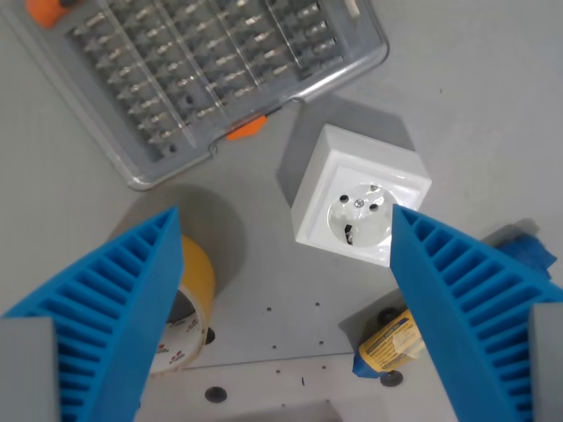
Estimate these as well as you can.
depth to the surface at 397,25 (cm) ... 30.3
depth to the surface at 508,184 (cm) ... 35.0
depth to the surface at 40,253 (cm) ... 36.6
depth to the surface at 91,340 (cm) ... 10.1
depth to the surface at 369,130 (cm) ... 33.1
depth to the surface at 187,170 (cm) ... 34.2
